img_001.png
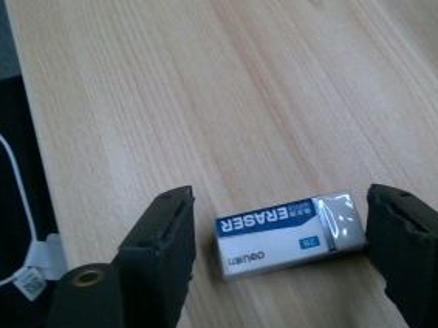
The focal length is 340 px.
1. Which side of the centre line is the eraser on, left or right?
right
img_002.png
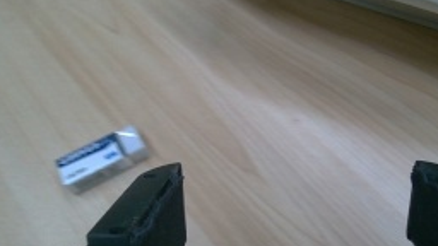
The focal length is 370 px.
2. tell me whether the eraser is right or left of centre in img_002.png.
left
